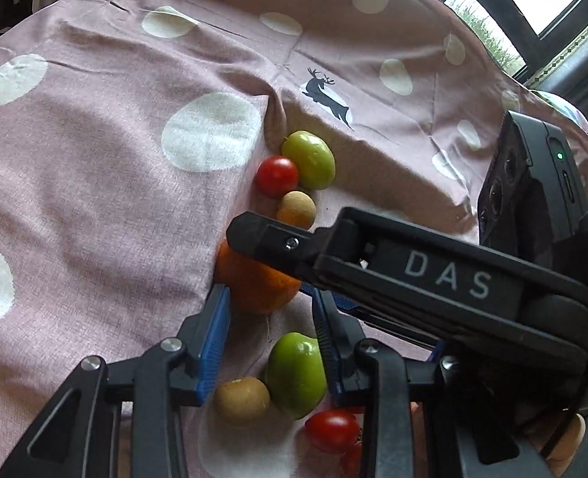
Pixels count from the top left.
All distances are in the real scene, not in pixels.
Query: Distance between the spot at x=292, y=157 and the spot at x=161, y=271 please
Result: Going straight from the spot at x=292, y=157 to the spot at x=161, y=271 covers 119 mm.
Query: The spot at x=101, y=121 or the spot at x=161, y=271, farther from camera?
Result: Between the spot at x=101, y=121 and the spot at x=161, y=271, the object deeper in the scene is the spot at x=101, y=121.
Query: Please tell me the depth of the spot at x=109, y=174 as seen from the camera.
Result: The spot at x=109, y=174 sits 130 mm from the camera.
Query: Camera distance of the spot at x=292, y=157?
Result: The spot at x=292, y=157 sits 188 mm from the camera.
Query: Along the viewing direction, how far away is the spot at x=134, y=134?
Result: In camera coordinates, the spot at x=134, y=134 has a depth of 143 mm.
